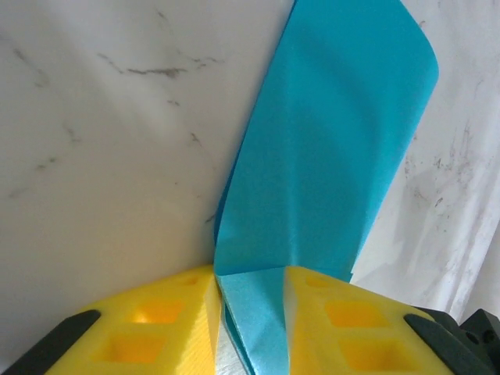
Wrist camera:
<question>In the wrist camera image, what side-to-side and up-down translation aligns the tool tip with the blue sheet located at (349, 81) (inches)?</question>
<answer>1.3 in right, 2.0 in up</answer>
<question>How far in front of the end effector tip, along its axis, is the blue sheet located at (349, 81) (inches)?</question>
<answer>1.7 in</answer>
